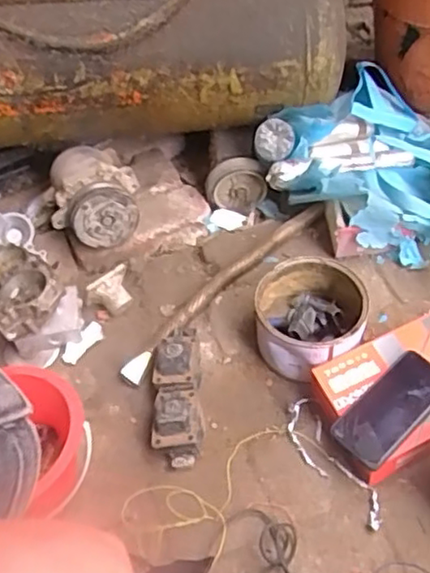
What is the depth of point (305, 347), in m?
0.848
